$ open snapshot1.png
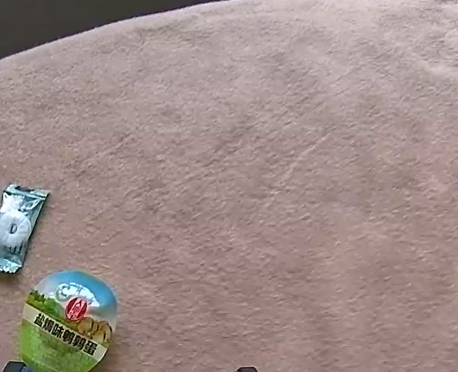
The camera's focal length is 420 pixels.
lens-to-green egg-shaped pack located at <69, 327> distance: 15.2 cm
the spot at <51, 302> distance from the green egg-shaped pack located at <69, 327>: 1.4 cm
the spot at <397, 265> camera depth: 18.0 cm
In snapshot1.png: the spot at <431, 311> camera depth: 17.1 cm
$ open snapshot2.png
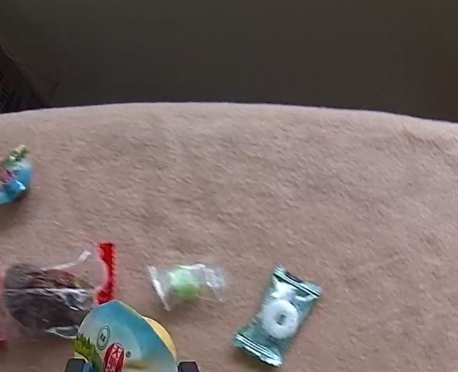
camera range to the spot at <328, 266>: 21.6 cm
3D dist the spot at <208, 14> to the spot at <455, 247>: 60.9 cm
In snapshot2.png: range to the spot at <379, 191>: 23.3 cm
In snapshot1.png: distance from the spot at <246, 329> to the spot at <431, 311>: 8.6 cm
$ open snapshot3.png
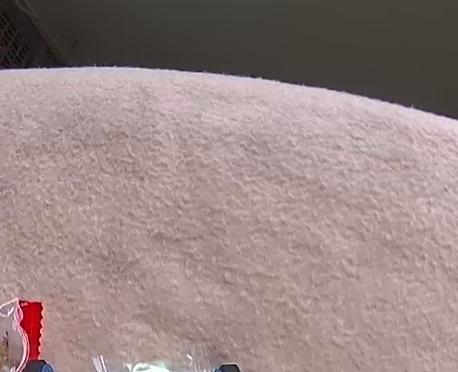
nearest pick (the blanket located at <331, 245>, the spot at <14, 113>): the blanket located at <331, 245>
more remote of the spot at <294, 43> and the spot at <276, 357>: the spot at <294, 43>
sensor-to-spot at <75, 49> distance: 81.6 cm
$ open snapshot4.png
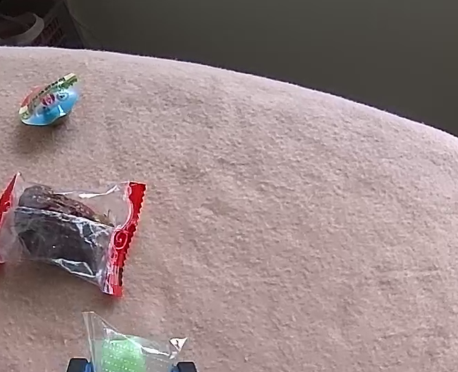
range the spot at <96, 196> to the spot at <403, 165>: 16.6 cm
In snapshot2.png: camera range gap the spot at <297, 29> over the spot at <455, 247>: 50.7 cm
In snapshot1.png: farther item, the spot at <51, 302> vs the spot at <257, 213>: the spot at <257, 213>
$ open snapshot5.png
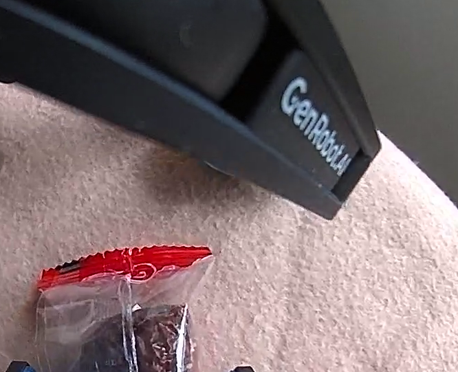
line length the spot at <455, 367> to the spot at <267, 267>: 7.7 cm
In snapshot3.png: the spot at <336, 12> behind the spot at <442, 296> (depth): 49.2 cm
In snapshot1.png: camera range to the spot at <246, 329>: 17.0 cm
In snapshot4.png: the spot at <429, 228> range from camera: 20.8 cm
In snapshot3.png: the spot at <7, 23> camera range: 64.7 cm
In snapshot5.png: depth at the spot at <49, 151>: 14.4 cm
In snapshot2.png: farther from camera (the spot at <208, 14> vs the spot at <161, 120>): the spot at <208, 14>
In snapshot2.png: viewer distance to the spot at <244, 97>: 91.0 cm
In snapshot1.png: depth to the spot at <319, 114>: 21.3 cm
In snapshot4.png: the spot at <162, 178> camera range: 22.2 cm
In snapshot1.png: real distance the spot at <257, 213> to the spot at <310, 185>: 2.9 cm
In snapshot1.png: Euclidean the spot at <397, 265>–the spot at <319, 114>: 8.3 cm
